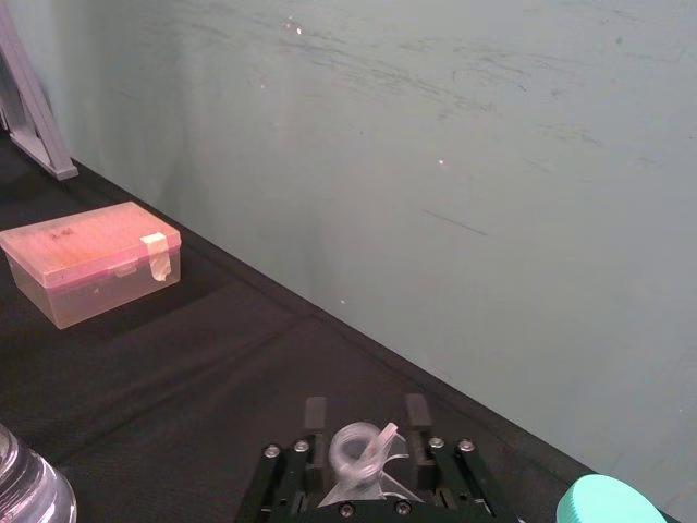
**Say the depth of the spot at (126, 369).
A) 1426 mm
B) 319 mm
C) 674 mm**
B

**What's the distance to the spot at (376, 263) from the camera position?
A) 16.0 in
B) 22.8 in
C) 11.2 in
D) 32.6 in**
D

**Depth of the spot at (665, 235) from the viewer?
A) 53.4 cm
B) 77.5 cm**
A

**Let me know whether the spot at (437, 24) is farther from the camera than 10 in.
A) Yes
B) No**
A

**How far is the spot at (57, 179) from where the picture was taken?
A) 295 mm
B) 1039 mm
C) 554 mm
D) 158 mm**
C

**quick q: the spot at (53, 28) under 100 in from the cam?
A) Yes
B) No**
A

